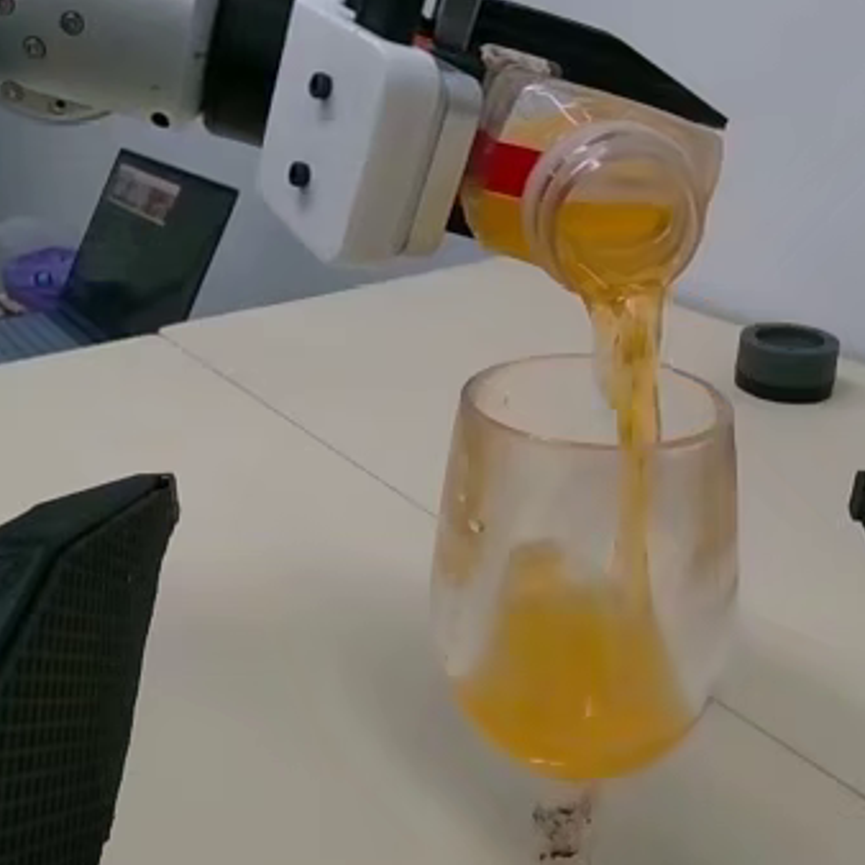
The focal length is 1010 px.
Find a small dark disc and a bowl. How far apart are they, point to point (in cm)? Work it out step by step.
Small dark disc: pixel (792, 359), depth ≈ 64.8 cm
Bowl: pixel (577, 692), depth ≈ 22.3 cm
Difference across the image ≈ 22.9 cm
Depth difference = 64.8 − 22.3 = 42.5 cm
Total distance = √(difference across the image² + depth difference²) = √(22.9² + 42.5²) = 48.3 cm
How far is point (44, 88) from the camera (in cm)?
25.9
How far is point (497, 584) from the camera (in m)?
0.23
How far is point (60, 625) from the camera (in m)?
0.07
